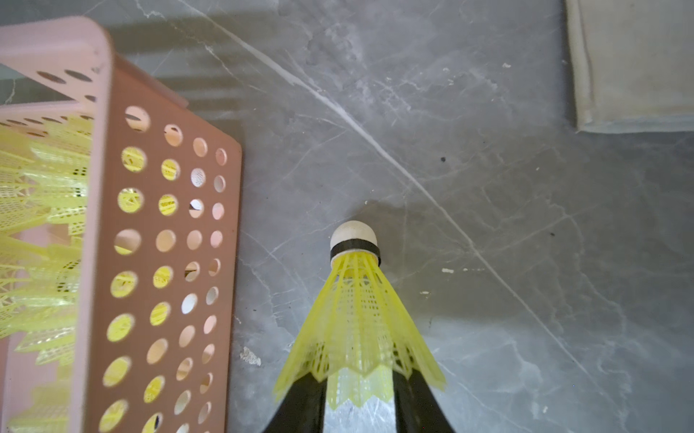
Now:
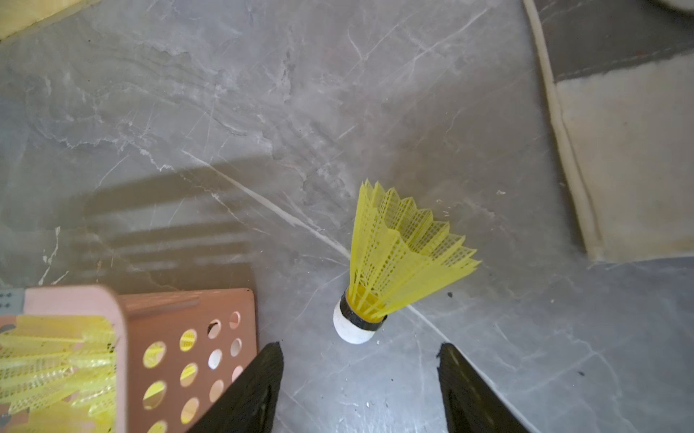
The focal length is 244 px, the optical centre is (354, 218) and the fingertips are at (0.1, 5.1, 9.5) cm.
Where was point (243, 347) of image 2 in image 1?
[226, 189]
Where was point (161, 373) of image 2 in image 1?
[142, 142]
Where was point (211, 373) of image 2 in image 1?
[192, 188]
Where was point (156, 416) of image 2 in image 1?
[133, 182]
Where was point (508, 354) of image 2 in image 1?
[489, 215]
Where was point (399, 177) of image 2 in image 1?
[409, 43]
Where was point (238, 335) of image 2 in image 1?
[222, 173]
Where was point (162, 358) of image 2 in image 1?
[145, 129]
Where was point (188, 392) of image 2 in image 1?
[168, 186]
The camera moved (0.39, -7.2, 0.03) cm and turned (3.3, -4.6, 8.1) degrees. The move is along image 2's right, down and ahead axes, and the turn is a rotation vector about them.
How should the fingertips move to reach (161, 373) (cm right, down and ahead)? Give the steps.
In image 1: (142, 142)
Lens distortion: small
With the camera's turn undone = (142, 142) rotated by (-3.3, 4.6, -8.1) degrees = (170, 188)
Disparity in y = 188 − 373 = -185 px
Pixels from centre = 188 − 218 = -30 px
Depth = (focal length × move down − pixels from centre × move ahead) / disparity = (244 × (-7.2) − (-30) × 0.03) / (-185) = (-1756.8 − (-0.9)) / (-185) = -1755.9 / (-185) = 9.5 cm
Right of the camera ≈ -7.6 cm
Down from the camera ≈ 5.7 cm
From the fingertips = (right, down, depth) − fingertips = (-7.6, 5.7, 9.5) − (0.1, 5.1, 9.5) = (-7.7, 0.6, 0.0) cm
Is that point where the fingertips would close? no
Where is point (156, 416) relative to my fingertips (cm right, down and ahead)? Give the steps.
In image 1: (133, 182)
Lens distortion: small
With the camera's turn undone = (133, 182) rotated by (-3.3, 4.6, -8.1) degrees = (165, 226)
Disparity in y = 226 − 416 = -190 px
Pixels from centre = 226 − 218 = 8 px
Depth = (focal length × move down − pixels from centre × move ahead) / disparity = (244 × (-7.2) − 8 × 0.03) / (-190) = (-1756.8 − 0.24) / (-190) = -1757.04 / (-190) = 9.2 cm
Right of the camera ≈ -7.6 cm
Down from the camera ≈ 7.0 cm
From the fingertips = (right, down, depth) − fingertips = (-7.6, 7.0, 9.2) − (0.1, 5.1, 9.5) = (-7.7, 1.9, -0.3) cm
Is that point where the fingertips would close? no
